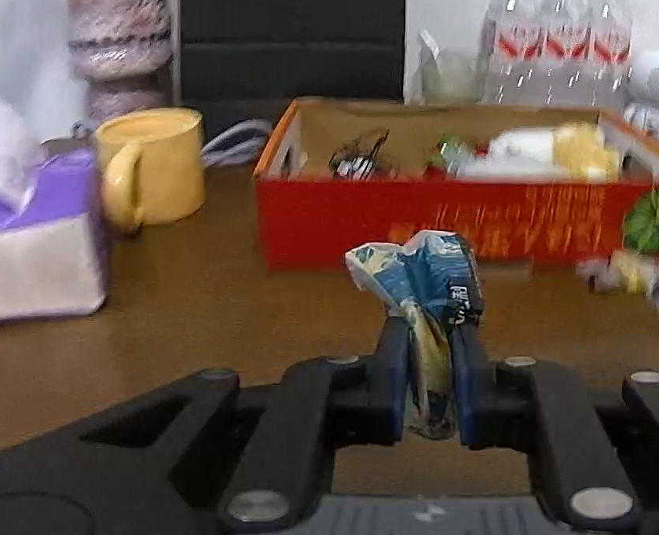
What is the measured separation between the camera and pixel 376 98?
612mm

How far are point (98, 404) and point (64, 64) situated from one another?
23.81 inches

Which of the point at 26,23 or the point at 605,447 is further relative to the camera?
the point at 26,23

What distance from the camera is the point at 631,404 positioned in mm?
83

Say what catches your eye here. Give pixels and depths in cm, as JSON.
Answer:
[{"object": "crumpled blue wrapper", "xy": [419, 273], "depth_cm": 15.6}, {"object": "red box", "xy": [474, 214], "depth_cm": 38.3}]

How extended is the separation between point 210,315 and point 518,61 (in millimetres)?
491

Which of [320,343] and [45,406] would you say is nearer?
[45,406]

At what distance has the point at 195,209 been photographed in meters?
0.508

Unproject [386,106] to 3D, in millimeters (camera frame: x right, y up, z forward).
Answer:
(56, 161, 570)

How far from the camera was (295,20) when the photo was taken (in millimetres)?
583

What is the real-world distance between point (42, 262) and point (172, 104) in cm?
39.6

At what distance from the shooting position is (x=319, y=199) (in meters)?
0.384

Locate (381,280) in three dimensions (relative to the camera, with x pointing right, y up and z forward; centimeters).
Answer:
(1.4, -0.4, 15.9)

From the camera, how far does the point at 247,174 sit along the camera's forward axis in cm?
59.1

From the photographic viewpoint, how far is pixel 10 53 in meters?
0.718

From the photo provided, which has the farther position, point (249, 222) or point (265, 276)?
point (249, 222)

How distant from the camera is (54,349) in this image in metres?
0.330

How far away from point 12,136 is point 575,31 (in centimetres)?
61.4
